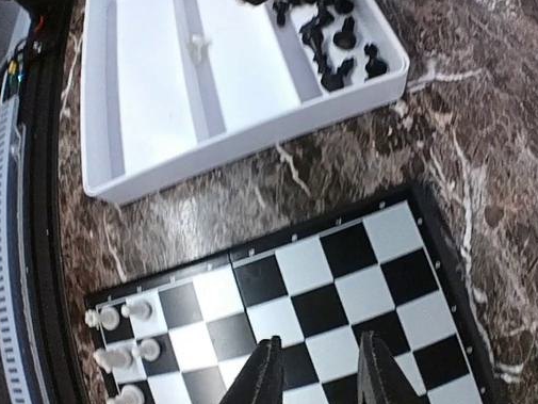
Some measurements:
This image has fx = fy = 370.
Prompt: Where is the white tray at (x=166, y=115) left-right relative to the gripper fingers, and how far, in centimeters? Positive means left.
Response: +13.6

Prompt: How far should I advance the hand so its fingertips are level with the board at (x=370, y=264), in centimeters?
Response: 12.1

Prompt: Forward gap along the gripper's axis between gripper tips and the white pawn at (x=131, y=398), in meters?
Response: 0.053

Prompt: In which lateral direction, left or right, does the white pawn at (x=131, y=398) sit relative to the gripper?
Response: left

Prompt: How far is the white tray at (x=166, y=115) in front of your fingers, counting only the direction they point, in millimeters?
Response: 230

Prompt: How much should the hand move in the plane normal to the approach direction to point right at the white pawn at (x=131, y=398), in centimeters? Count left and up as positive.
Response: (+13.9, -15.5)

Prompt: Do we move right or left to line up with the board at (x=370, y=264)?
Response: right

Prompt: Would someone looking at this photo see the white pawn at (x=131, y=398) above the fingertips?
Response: no

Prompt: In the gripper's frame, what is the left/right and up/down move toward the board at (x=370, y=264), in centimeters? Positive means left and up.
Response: (-3.3, -7.0)

